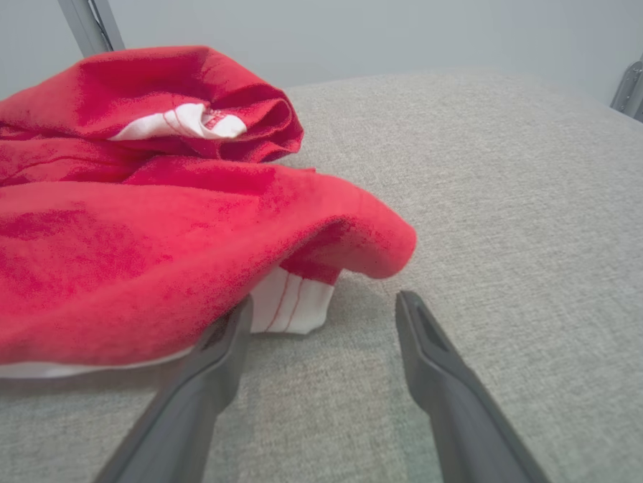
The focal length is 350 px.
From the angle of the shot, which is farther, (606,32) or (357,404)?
(606,32)

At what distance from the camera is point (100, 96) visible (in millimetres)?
165

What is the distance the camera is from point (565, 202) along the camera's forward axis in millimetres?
174

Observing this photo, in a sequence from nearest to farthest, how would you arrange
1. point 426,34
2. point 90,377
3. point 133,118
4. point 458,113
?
1. point 90,377
2. point 133,118
3. point 458,113
4. point 426,34

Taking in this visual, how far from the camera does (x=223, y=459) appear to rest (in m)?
0.093

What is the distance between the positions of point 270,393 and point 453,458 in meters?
0.060

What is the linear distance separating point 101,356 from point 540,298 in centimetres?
14.5

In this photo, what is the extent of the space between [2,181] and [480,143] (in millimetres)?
255

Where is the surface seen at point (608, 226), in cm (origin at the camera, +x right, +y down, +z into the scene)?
(13.0, -0.7, 16.0)

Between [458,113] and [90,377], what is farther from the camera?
[458,113]

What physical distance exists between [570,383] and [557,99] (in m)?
0.249

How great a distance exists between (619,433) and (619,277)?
0.066 m

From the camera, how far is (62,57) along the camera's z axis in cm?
53.8

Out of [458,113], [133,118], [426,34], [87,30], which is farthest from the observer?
[426,34]

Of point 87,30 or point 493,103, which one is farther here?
point 87,30

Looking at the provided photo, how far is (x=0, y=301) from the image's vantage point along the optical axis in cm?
12.1

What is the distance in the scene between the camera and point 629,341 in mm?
116

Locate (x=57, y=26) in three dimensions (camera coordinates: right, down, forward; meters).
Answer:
(-0.383, -0.311, 0.515)

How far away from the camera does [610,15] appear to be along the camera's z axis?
63.4 centimetres

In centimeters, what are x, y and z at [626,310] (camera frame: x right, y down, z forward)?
(11.1, 2.5, 12.5)

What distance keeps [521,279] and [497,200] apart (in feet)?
0.171

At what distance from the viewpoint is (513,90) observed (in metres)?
0.289

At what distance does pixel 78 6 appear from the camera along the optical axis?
1.678 ft
